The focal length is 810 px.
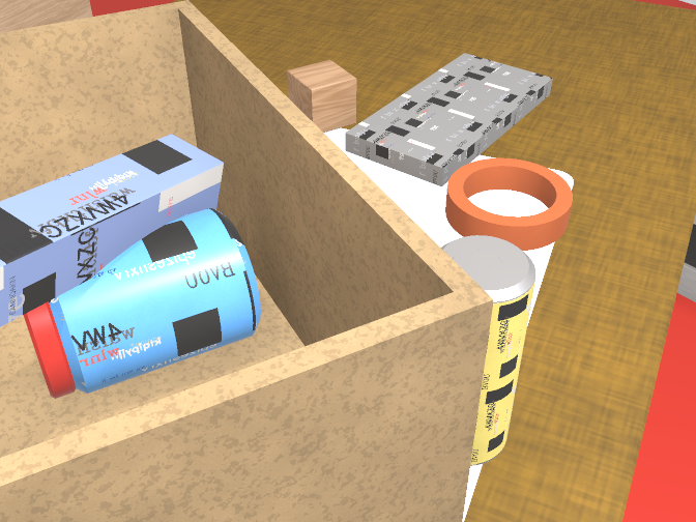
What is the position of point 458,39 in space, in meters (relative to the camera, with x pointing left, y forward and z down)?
(-0.132, 0.960, -0.264)

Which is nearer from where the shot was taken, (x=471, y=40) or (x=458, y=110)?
(x=458, y=110)

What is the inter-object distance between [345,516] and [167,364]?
7.31 inches

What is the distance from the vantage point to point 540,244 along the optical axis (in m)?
0.63

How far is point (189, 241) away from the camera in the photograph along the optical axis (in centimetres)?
49.3

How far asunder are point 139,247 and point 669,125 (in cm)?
55.4

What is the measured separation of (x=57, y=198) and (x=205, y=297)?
101 millimetres

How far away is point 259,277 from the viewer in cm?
59.8

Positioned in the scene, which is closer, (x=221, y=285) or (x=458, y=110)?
(x=221, y=285)

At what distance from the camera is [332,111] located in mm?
773

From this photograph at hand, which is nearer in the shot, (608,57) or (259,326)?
(259,326)

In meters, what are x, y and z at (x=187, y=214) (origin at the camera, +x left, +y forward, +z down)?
(0.103, 0.521, -0.030)

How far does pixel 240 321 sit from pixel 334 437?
0.19 m

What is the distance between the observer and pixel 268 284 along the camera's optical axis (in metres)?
0.58

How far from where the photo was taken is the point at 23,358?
53.8 centimetres

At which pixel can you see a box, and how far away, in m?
(448, 118), 0.762 m

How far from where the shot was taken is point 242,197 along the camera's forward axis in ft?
1.89

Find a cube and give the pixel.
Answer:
(324, 94)

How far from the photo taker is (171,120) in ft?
2.06
